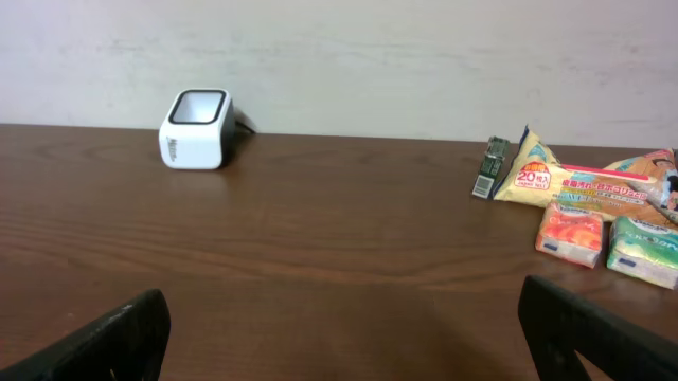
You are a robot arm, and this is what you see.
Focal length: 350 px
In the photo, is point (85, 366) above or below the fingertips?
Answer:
below
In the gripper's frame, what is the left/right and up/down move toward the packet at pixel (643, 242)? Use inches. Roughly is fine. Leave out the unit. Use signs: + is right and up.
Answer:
[+12, -4]
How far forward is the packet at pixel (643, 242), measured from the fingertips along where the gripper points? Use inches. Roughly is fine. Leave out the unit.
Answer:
8
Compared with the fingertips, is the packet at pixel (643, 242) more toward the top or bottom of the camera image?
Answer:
top
